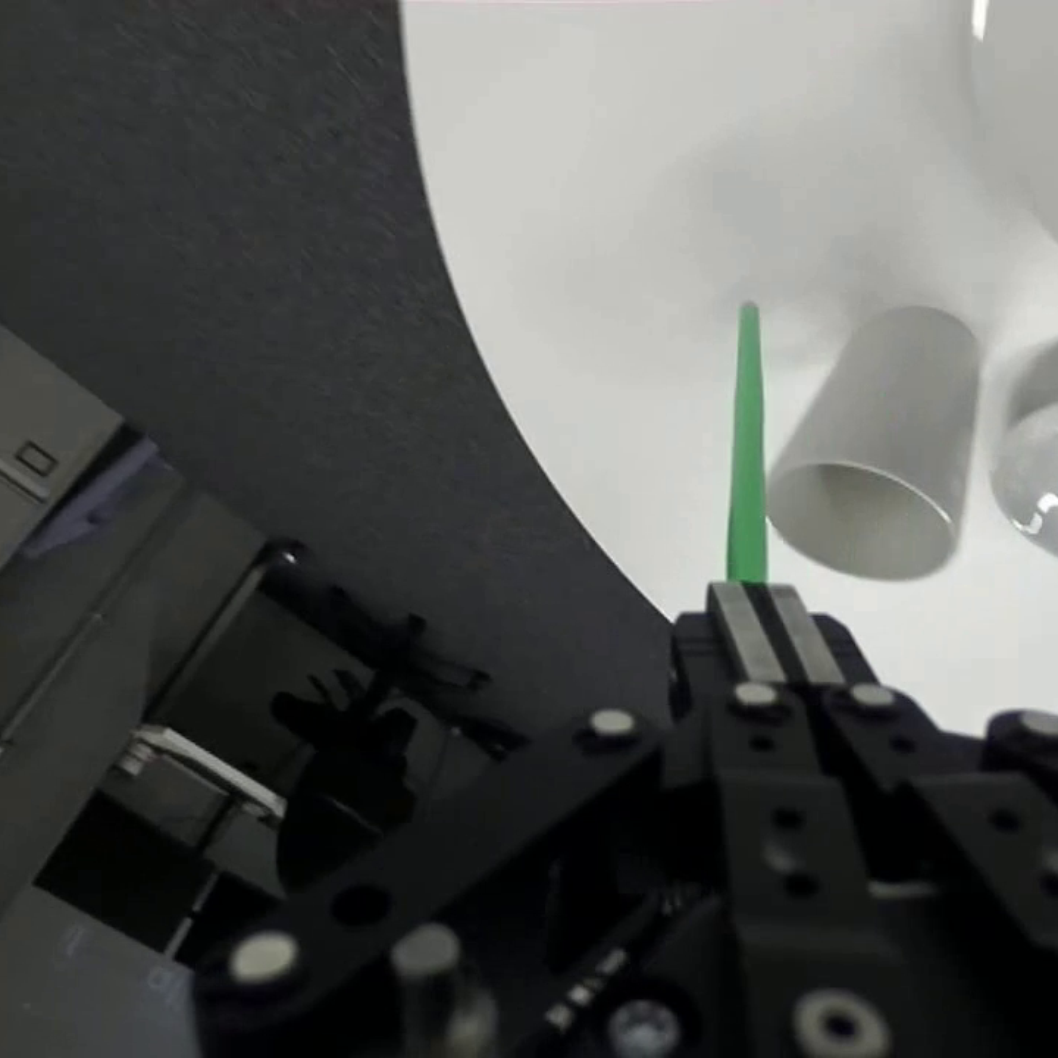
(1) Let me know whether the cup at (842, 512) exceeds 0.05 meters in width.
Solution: yes
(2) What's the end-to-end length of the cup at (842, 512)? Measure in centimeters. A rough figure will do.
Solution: 13 centimeters
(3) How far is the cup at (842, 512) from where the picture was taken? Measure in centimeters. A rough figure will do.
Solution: 49 centimeters
